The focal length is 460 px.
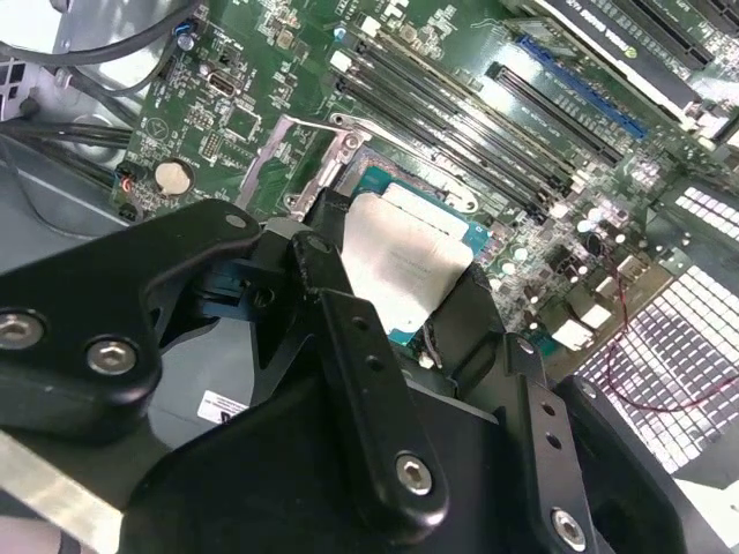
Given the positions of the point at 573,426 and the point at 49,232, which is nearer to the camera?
the point at 573,426

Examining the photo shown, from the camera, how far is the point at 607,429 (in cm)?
10.3

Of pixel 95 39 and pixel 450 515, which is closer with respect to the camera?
pixel 450 515

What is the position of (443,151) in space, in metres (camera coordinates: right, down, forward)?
(0.044, -0.071, 0.265)

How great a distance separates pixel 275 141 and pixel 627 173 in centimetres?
20.9

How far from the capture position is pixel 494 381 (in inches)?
4.45

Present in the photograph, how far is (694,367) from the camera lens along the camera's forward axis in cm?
23.1

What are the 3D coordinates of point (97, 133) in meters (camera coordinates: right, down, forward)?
(-0.161, -0.084, 0.270)

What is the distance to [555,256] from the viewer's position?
300 mm

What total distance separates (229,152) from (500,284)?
19.3cm

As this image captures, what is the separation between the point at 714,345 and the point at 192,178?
0.297 meters

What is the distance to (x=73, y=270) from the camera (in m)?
0.072

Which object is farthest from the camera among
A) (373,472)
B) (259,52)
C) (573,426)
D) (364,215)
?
(259,52)

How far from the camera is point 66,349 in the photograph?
0.197 feet

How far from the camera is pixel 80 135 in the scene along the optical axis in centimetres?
26.8

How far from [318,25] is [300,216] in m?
0.105

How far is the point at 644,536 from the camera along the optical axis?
87 mm

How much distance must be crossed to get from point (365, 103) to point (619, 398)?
0.221m

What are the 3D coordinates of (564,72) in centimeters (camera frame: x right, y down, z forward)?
(10.2, -10.4, 23.5)

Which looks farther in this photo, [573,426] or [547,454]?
[573,426]

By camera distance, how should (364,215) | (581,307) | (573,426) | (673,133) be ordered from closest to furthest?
(573,426)
(364,215)
(673,133)
(581,307)

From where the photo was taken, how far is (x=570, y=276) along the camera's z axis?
11.64 inches

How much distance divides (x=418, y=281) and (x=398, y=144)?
0.134 meters
